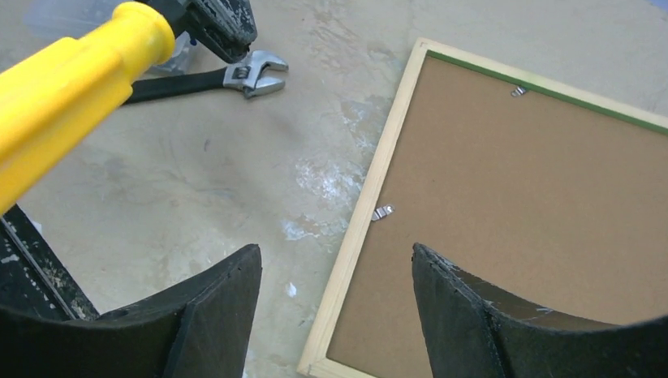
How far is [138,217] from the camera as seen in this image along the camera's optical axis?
282 millimetres

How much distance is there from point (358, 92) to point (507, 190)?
0.168 meters

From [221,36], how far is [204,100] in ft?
0.682

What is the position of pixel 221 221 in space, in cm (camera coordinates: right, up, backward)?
(-9.1, -2.6, -28.6)

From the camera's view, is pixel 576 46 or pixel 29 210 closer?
pixel 29 210

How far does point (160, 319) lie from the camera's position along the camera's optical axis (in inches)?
2.70

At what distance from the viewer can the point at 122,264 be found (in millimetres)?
265

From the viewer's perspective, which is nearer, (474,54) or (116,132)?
(116,132)

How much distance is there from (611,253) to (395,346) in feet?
0.660

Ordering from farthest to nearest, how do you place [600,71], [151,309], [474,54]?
[600,71]
[474,54]
[151,309]

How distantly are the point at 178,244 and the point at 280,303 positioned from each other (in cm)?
9.2

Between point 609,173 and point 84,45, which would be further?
point 609,173

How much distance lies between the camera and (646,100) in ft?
1.245

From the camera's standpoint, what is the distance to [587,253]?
0.283 meters

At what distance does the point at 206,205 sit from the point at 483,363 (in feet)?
0.843

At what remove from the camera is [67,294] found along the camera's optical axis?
256 millimetres

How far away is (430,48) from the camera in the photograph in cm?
36.6

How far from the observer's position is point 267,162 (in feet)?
1.023

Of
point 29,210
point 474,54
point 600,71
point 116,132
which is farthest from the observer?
point 600,71

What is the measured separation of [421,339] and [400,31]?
1.060ft

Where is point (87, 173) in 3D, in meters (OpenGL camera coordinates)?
(-0.206, 0.013, -0.295)

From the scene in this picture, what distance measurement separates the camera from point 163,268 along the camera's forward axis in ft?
0.874

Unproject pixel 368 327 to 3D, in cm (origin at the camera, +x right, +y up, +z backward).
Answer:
(2.5, -9.8, -24.7)
